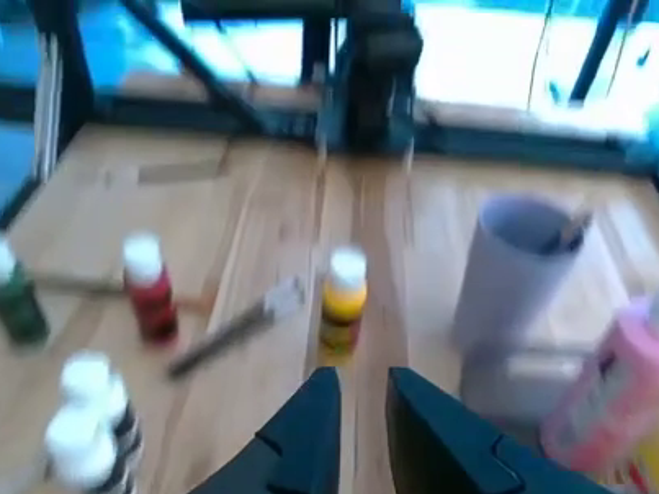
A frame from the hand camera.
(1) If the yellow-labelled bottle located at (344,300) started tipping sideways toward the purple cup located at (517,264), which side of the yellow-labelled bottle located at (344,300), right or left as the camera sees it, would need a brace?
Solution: right
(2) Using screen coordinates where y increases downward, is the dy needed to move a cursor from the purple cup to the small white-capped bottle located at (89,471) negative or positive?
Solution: positive
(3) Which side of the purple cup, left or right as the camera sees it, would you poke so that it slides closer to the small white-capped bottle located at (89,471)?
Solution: right
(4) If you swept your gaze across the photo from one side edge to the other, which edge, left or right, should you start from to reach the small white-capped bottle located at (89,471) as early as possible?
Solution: left
